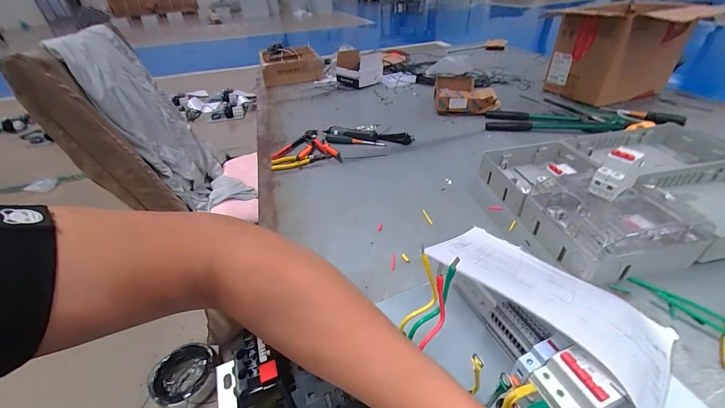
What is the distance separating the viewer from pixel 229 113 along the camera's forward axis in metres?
2.605

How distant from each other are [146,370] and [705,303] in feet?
4.646

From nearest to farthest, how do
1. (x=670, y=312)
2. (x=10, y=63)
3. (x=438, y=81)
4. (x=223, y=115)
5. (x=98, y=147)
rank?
(x=670, y=312) → (x=10, y=63) → (x=98, y=147) → (x=438, y=81) → (x=223, y=115)

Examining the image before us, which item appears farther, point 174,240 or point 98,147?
point 98,147

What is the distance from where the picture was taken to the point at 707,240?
46.4 cm

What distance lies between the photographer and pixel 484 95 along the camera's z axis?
1.055m

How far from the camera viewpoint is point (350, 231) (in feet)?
1.996

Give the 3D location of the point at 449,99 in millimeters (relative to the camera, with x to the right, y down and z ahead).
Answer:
(285, -343, 1014)

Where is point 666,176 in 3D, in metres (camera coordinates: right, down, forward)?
(0.607, -0.055, 0.618)

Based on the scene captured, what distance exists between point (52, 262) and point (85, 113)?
1.992ft

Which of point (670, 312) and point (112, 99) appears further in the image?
point (112, 99)

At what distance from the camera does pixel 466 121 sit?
1.003 metres

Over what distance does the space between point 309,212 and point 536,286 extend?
0.440 meters

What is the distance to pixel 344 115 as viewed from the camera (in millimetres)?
1169

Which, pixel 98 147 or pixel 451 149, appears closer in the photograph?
pixel 98 147

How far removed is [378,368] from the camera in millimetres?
217

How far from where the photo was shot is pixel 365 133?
0.902 metres

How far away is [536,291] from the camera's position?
39.3cm

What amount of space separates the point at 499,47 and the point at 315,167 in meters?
1.534

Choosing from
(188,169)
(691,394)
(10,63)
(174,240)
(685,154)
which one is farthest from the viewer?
(188,169)

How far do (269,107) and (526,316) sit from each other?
44.08 inches

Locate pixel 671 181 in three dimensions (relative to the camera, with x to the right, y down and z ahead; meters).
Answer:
(0.621, -0.045, 0.621)

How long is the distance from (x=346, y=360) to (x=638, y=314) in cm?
45.3
